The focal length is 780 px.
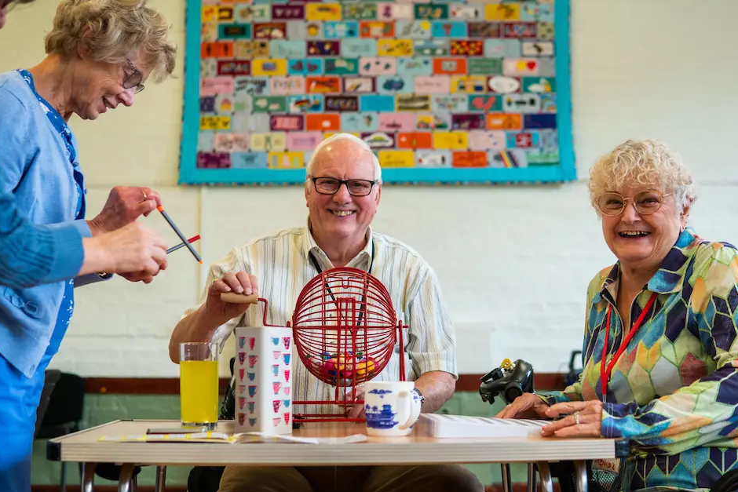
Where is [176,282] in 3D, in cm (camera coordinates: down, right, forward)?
(20, -105, 429)

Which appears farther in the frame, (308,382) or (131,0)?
(308,382)

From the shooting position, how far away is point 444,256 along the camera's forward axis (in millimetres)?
4303

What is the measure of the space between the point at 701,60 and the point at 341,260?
299 cm

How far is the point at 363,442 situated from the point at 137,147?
3.33 meters

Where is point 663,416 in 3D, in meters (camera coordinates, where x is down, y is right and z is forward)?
(0.34, 0.59, 1.56)

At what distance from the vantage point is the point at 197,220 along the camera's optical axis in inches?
169

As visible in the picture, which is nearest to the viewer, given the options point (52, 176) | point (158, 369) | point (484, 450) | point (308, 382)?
point (484, 450)

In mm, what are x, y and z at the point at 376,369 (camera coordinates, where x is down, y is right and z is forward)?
(287, 17, 1825)

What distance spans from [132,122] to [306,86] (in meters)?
0.98

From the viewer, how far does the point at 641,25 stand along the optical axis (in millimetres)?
4380

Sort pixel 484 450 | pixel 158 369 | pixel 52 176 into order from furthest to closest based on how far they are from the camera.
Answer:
pixel 158 369
pixel 52 176
pixel 484 450

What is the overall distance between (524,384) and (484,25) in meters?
2.72

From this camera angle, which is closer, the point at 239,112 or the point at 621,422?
the point at 621,422

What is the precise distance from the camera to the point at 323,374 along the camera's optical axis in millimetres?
1805

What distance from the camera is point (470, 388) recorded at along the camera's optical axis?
4.12 meters

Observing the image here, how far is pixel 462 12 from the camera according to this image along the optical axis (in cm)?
433

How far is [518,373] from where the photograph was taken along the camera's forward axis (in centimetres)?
212

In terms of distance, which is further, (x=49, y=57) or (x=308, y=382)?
(x=308, y=382)

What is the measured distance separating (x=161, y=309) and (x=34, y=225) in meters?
3.05

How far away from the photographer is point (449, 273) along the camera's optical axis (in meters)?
4.30

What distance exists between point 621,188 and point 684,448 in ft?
2.22

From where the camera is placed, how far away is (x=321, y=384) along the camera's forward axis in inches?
85.5
